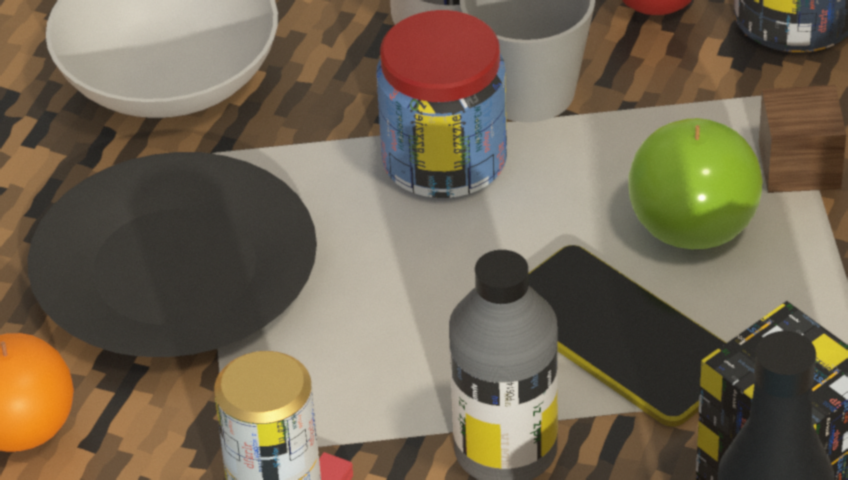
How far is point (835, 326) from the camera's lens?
1.723 m

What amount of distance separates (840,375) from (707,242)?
22.5cm

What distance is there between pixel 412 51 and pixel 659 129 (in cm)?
16.3

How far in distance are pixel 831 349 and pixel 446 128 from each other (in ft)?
1.075

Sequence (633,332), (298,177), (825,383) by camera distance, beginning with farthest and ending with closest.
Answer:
(298,177), (633,332), (825,383)

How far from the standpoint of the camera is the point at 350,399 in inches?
66.73

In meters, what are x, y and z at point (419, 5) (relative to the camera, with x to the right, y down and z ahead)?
(-0.003, -0.158, 1.899)

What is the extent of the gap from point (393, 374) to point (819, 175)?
12.27 inches

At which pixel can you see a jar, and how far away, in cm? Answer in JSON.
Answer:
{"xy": [442, 104], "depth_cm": 175.6}

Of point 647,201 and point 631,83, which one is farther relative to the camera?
point 631,83

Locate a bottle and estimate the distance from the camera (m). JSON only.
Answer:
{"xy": [504, 373], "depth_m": 1.575}

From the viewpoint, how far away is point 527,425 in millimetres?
1610

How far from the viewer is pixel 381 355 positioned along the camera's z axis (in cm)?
172.0

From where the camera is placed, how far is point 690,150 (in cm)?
172.8

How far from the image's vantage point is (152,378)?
5.622 feet

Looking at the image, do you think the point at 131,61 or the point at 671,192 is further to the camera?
the point at 131,61

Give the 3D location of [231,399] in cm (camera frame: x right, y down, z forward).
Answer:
(-10.4, 8.6, 151.9)

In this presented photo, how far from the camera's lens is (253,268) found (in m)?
1.771

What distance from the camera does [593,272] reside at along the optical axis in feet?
5.748
